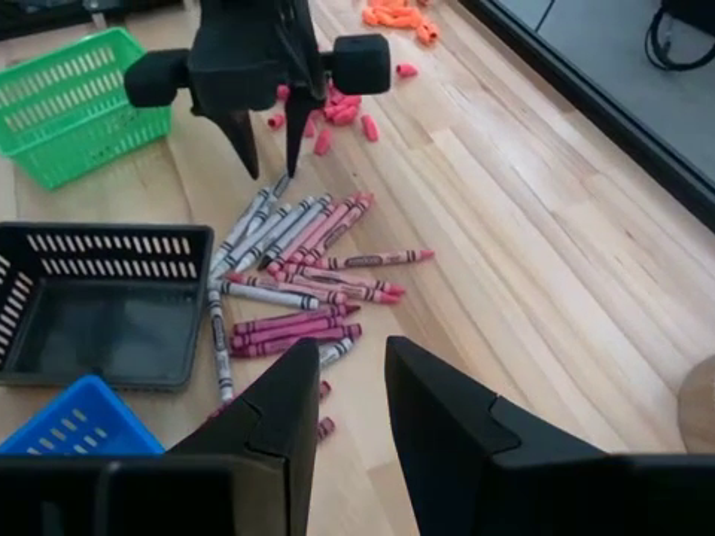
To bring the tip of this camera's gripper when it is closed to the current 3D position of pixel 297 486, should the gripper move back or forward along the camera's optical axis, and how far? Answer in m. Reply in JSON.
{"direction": "back", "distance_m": 0.038}

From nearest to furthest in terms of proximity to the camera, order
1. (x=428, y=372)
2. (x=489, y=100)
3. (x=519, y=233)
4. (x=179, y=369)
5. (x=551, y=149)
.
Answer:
(x=428, y=372) → (x=179, y=369) → (x=519, y=233) → (x=551, y=149) → (x=489, y=100)

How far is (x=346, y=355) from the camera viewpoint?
33.3cm

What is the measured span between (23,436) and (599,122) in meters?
0.527

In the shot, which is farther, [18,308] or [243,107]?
[18,308]

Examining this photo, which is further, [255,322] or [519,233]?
[519,233]

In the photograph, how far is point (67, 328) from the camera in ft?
1.069

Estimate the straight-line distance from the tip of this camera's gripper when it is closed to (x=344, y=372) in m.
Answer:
0.222

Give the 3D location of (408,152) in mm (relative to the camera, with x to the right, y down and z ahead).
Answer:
(46, -106, 450)

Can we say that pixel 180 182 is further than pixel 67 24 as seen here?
No

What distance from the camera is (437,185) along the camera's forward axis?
429 mm

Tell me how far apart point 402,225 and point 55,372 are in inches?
10.98

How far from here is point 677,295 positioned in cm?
38.3

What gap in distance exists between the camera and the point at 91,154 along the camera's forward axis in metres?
0.394

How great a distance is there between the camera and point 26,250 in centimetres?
32.1

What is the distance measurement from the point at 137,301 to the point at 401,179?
0.792 feet

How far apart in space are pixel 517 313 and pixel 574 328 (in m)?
0.040

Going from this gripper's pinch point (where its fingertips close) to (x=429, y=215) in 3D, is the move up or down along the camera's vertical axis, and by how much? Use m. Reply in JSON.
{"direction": "up", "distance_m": 0.063}

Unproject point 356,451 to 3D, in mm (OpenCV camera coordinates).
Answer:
(-1, 113, 297)

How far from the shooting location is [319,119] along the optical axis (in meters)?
0.465

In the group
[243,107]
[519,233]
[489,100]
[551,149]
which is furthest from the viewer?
[489,100]

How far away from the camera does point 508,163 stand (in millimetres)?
451

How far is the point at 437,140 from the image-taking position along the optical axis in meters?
0.462

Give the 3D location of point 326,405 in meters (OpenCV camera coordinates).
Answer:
(-0.020, 0.089, 0.312)

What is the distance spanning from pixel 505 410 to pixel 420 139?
0.415 metres

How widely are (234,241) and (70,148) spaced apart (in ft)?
0.521

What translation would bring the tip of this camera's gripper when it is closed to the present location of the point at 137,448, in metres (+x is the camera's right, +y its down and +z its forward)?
(-0.134, 0.091, 0.172)
